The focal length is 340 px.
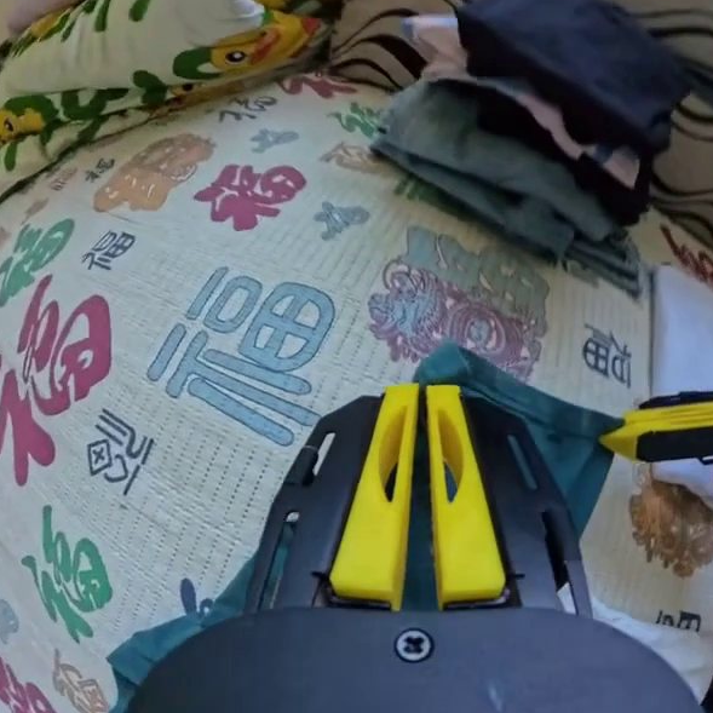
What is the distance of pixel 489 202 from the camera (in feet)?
1.488

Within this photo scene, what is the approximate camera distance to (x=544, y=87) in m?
0.287

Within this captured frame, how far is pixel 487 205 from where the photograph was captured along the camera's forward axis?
45.3 cm

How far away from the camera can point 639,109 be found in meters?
0.272

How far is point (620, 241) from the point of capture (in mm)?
481

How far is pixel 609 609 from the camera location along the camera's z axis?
0.840 ft
